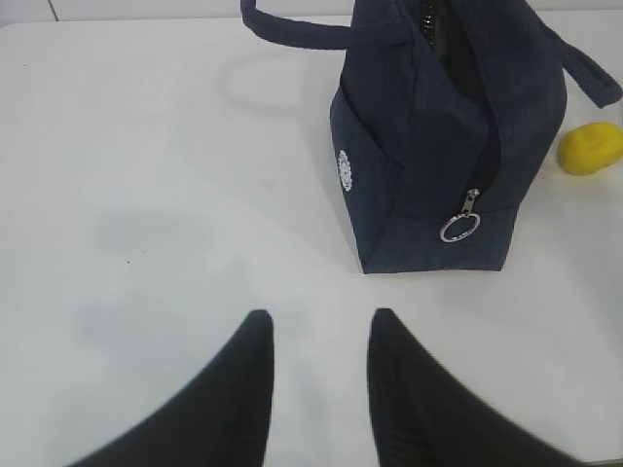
Find the depth of the point at (530, 175). In inches, please.
Around 13 inches.
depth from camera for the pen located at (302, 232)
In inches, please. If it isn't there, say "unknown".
unknown
Give the pixel coordinates of the white round emblem. If it isn't there, say "unknown".
(344, 170)
Point to the bag. If it isn't there, say "unknown".
(438, 147)
